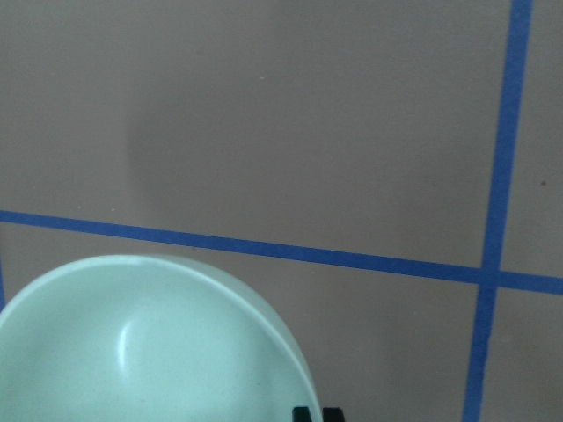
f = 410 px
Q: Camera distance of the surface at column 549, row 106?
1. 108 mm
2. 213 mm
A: 2. 213 mm
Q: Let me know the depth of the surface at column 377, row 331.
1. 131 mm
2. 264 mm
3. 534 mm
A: 2. 264 mm
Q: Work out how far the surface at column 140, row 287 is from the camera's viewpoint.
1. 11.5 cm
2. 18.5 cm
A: 2. 18.5 cm
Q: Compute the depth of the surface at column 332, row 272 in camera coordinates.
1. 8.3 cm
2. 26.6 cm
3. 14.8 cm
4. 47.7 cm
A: 2. 26.6 cm
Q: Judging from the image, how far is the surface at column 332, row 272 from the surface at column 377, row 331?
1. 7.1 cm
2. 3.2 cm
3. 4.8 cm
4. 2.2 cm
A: 3. 4.8 cm
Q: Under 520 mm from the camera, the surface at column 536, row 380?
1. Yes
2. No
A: 1. Yes
